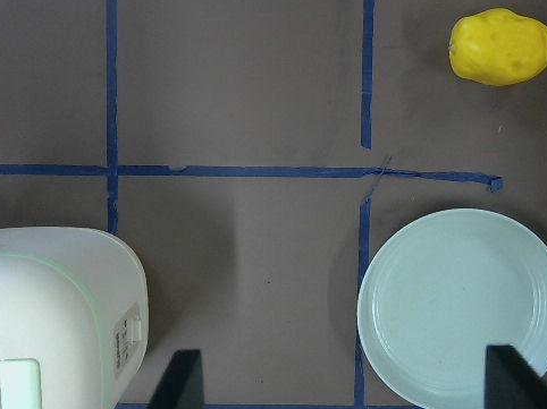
gripper advance needed to reach the pale green button at x=20, y=394 (cm) ... 16.1
the pale green button at x=20, y=394 horizontal side vs hand ... left
